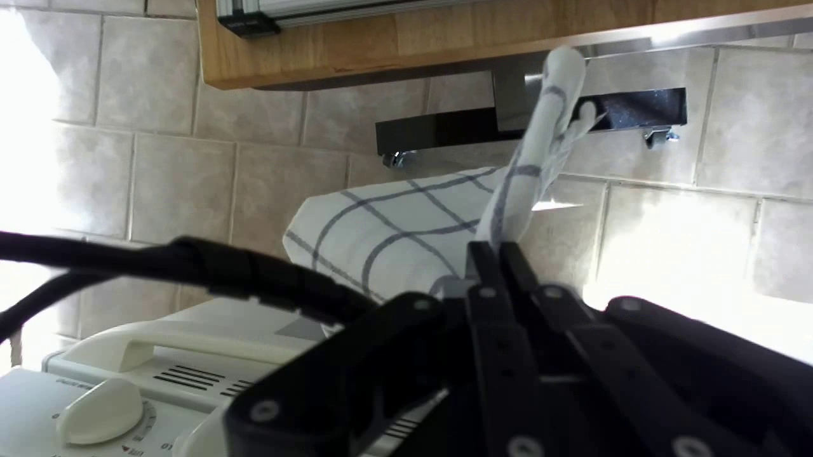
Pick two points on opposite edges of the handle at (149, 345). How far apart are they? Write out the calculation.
Real size ≈ 19.7 cm
Edge pixels: (68, 349), (292, 338)
Size in the image = √((292 - 68)² + (349 - 338)²) = 224 px
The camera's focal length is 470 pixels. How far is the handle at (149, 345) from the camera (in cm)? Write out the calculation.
Distance from the camera = focal length × real size / size in the image = 470 × 19.7 / 224 = 41.3 cm
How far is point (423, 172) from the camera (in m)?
1.12
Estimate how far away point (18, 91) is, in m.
1.32
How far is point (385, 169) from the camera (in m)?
1.13
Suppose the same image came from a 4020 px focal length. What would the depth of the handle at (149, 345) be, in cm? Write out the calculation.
Distance from the camera = focal length × real size / size in the image = 4020 × 19.7 / 224 = 353.5 cm
